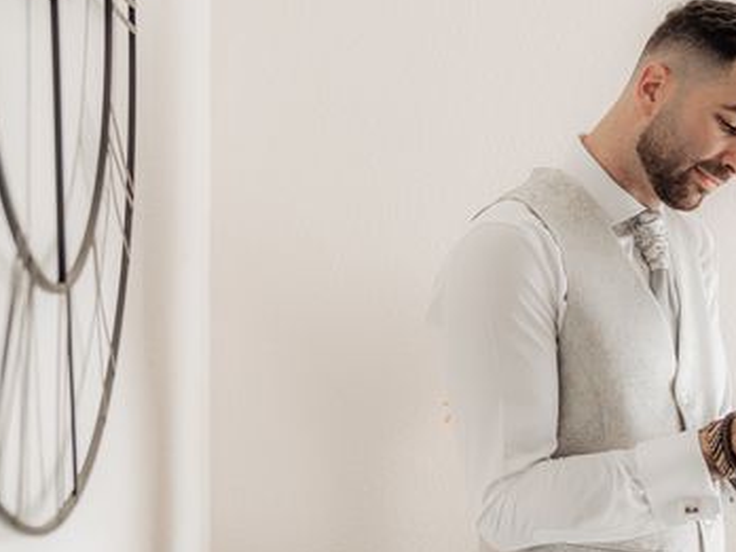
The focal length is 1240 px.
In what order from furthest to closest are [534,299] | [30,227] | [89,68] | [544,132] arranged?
1. [544,132]
2. [534,299]
3. [89,68]
4. [30,227]

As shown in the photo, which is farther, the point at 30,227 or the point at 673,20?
the point at 673,20

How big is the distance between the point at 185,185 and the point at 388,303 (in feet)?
1.57

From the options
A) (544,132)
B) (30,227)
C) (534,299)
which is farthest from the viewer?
(544,132)

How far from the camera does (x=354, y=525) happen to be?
2086 mm

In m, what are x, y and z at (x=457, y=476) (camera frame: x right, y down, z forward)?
(0.15, 0.34, 2.09)

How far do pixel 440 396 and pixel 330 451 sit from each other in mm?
205

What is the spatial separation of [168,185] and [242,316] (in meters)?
0.54

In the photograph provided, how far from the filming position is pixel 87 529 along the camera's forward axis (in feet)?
3.50

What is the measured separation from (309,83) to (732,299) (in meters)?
0.80

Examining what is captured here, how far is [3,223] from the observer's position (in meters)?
0.76

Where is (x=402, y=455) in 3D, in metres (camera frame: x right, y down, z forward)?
(0.06, 0.30, 2.08)

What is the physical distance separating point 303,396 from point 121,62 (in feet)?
3.18

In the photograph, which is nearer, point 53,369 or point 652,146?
point 53,369

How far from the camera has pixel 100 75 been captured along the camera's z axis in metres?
1.09

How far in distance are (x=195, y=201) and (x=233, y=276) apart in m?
0.24

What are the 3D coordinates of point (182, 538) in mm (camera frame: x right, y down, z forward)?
(-253, 359, 1710)

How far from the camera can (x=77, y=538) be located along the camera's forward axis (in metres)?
1.02

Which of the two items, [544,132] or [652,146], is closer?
[652,146]

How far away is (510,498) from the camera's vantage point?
1.34m

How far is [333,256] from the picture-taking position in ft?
6.78

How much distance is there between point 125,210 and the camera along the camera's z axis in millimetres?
1211

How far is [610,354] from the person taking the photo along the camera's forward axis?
1.37 meters
